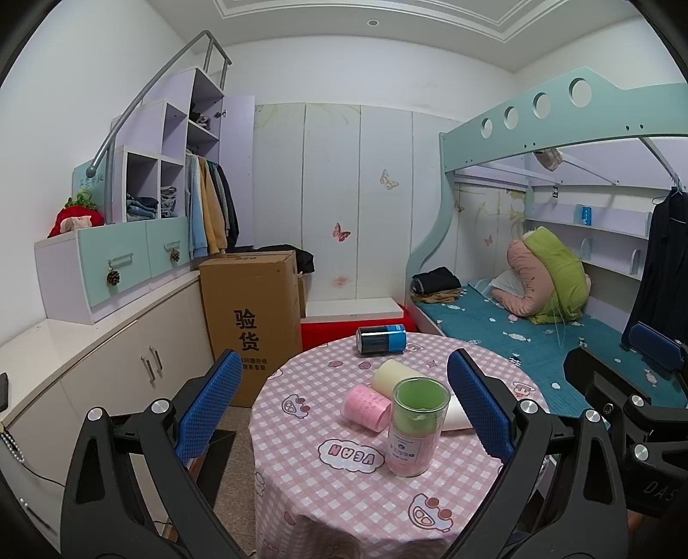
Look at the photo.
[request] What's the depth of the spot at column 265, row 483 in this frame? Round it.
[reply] about 0.27 metres
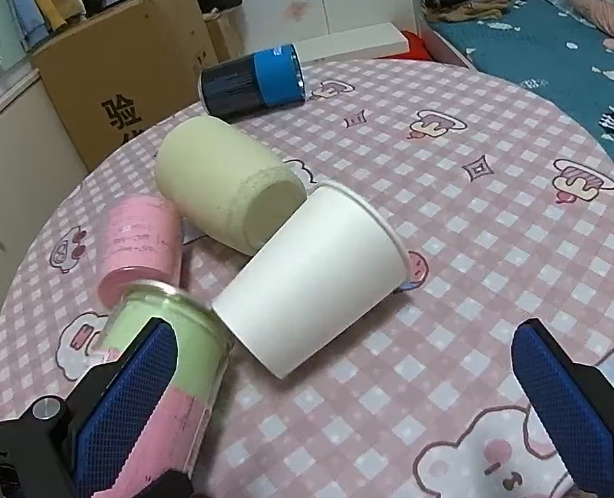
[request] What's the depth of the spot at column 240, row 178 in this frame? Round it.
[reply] about 0.25 metres
